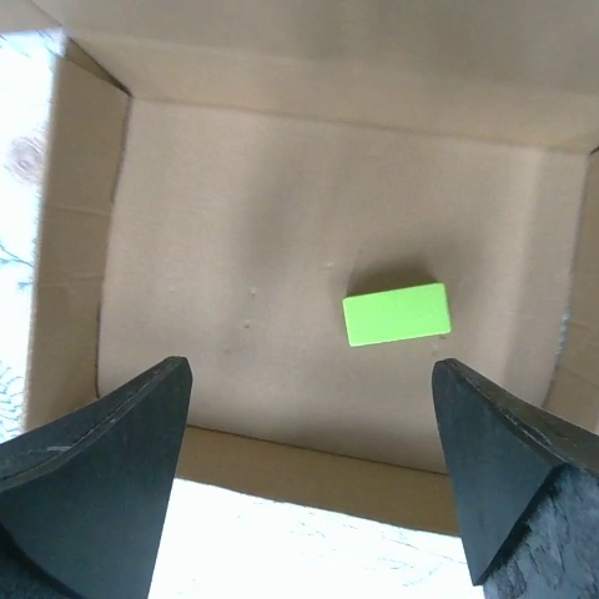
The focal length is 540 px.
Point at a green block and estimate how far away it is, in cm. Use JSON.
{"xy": [398, 315], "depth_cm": 26.3}
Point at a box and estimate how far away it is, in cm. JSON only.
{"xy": [321, 150], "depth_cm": 28.9}
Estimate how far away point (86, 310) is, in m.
0.293
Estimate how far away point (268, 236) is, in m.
0.295
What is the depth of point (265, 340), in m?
0.299
